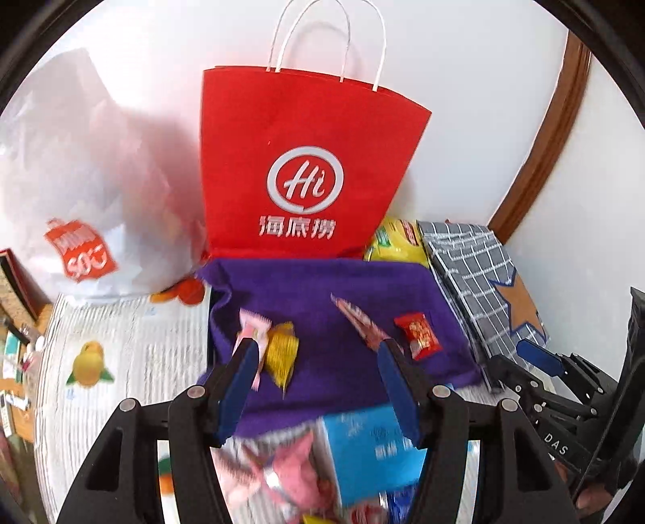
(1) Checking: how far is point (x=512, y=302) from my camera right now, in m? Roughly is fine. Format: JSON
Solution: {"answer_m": 0.40}
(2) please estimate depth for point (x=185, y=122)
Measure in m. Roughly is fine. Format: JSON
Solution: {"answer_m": 0.24}
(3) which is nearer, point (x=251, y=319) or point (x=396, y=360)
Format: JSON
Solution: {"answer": "point (x=396, y=360)"}
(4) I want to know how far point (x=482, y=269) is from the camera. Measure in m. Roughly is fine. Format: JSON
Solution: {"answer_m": 0.44}
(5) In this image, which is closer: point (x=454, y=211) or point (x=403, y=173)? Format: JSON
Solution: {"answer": "point (x=403, y=173)"}
